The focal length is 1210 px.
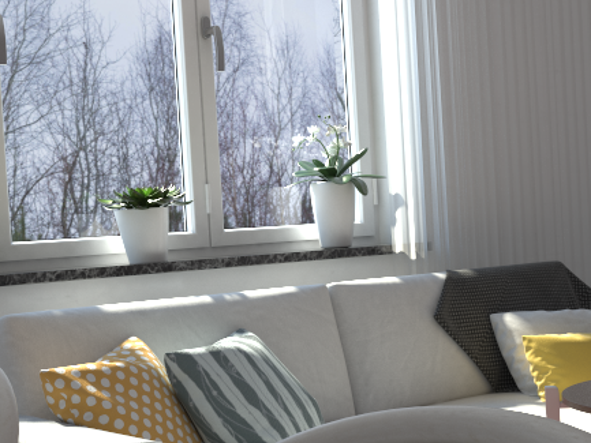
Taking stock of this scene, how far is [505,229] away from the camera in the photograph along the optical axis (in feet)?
14.4

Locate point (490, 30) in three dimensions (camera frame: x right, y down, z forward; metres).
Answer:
(0.68, -0.67, 4.34)

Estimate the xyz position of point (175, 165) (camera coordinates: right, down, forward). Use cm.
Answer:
(-39, -18, 390)

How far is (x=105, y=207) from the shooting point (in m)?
3.66

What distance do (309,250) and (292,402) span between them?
1.08 metres

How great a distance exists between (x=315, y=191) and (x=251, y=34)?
57 cm

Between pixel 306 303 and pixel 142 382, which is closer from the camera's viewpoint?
pixel 142 382

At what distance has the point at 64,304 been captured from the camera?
3.34 m

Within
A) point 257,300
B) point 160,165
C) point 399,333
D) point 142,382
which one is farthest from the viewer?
point 160,165

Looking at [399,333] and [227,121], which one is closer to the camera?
[399,333]

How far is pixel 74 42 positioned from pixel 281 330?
1115 millimetres

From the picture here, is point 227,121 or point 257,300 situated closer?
point 257,300

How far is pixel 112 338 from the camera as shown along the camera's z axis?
3.02 meters

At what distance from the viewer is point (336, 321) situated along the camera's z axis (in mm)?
3554

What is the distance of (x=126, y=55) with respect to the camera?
12.5 ft

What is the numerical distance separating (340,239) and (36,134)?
3.57 ft

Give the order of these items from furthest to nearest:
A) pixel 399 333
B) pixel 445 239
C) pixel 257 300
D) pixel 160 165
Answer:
pixel 445 239 → pixel 160 165 → pixel 399 333 → pixel 257 300

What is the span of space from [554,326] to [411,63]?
100cm

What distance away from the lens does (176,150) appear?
3.90 metres

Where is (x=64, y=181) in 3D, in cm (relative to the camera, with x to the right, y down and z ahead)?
(-70, -12, 364)

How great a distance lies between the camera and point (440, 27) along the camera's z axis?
166 inches

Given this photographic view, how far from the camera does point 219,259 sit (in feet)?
11.9

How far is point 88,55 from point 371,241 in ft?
4.16
